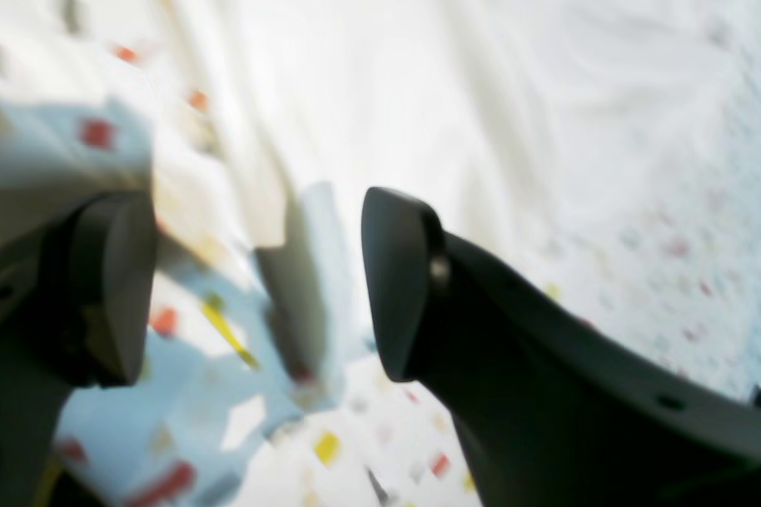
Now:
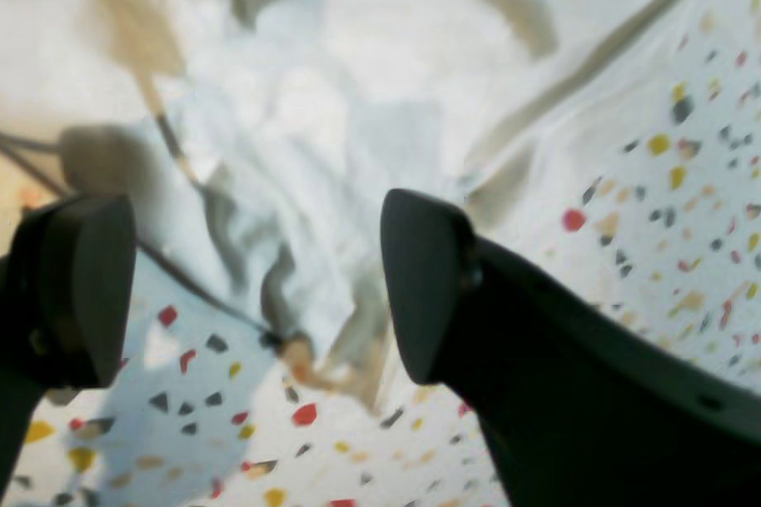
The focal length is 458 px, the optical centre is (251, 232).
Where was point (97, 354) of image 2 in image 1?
on the gripper
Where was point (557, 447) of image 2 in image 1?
on the gripper
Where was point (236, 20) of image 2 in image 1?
out of view
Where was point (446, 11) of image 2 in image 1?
out of view
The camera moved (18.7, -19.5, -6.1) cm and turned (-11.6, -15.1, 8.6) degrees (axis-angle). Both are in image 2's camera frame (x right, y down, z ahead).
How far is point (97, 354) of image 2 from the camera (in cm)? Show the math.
Same point in image 1: it moves with the camera, so can't triangulate
Depth ≈ 8.7 cm
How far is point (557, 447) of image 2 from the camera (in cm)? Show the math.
Same point in image 1: it moves with the camera, so can't triangulate
Depth ≈ 6.2 cm
